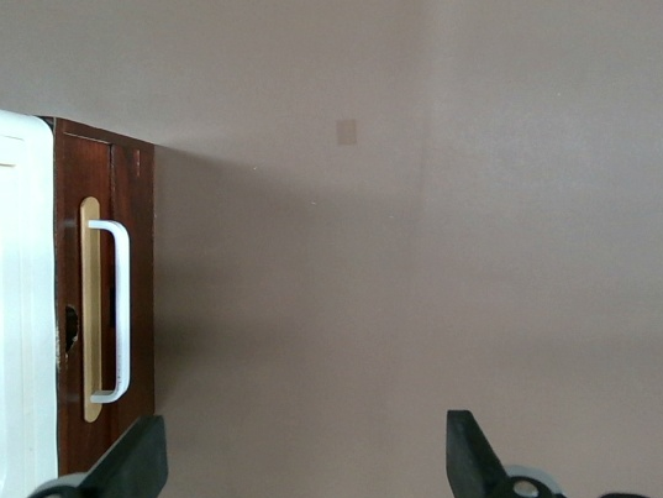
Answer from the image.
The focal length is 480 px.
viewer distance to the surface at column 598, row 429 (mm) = 625
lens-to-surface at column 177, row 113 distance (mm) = 575
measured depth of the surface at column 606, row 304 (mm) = 603
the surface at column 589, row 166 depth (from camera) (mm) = 581
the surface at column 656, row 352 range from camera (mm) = 611
